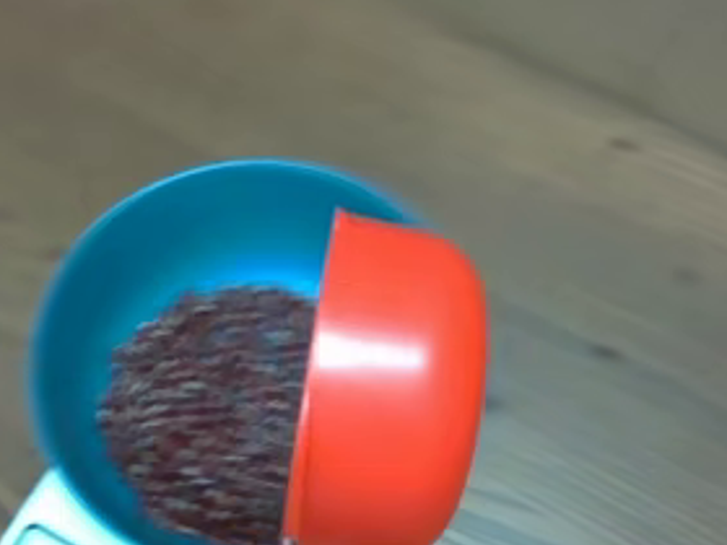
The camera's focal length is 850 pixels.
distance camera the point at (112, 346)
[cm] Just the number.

35.8

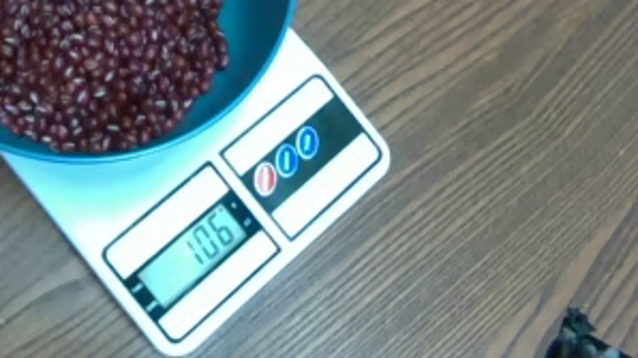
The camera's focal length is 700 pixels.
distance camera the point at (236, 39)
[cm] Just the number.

31.3

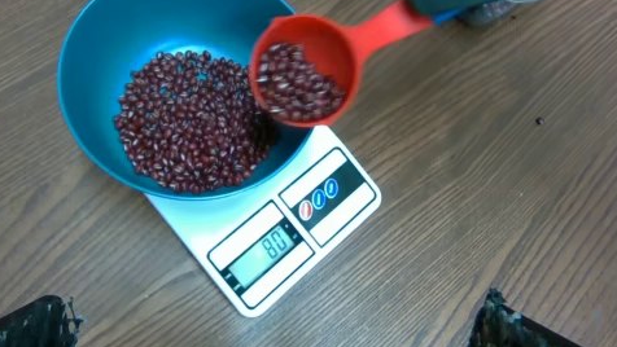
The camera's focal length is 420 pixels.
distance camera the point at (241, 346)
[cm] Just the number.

31.9

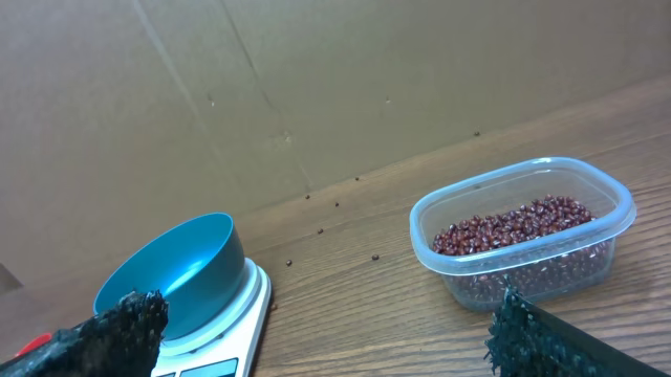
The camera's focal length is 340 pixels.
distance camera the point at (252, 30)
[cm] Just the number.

54.5

